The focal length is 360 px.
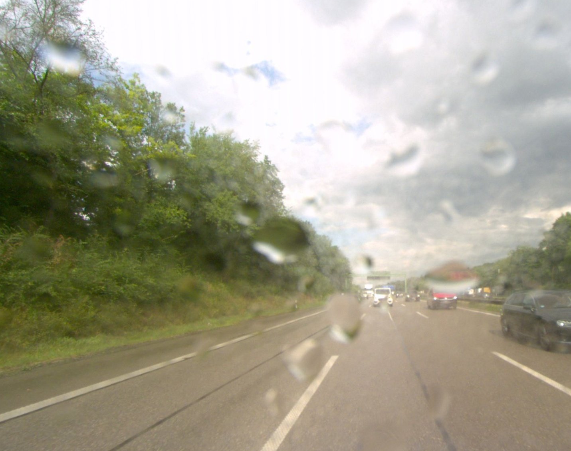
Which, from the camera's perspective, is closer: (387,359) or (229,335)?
(387,359)

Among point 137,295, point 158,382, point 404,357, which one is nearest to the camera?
point 158,382

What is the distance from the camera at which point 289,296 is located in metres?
48.2

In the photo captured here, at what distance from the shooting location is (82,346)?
14738 millimetres

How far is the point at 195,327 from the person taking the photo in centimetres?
2200

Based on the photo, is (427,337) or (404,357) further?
(427,337)

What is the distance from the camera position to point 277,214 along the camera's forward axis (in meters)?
45.5

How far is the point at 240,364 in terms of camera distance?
887 centimetres

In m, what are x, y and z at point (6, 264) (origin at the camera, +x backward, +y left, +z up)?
(-15.12, 9.05, -1.57)

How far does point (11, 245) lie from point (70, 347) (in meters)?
4.22

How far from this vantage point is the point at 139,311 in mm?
19647

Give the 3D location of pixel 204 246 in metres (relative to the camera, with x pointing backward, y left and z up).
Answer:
(-35.33, 6.67, -2.10)

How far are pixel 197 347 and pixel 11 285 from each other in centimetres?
682

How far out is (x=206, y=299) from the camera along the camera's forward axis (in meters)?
27.2

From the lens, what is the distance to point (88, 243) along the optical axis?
19687mm

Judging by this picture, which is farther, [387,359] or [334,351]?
[334,351]

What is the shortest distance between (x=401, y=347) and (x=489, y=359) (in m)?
2.93

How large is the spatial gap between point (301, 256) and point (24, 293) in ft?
143

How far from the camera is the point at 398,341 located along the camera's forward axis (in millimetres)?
10972

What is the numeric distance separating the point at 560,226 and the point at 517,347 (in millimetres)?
80477

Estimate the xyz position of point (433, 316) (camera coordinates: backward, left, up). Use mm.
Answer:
(-19738, -8730, -5248)

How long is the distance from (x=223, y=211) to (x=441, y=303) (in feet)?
60.1

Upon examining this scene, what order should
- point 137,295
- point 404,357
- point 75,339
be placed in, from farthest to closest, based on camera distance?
point 137,295 > point 75,339 > point 404,357
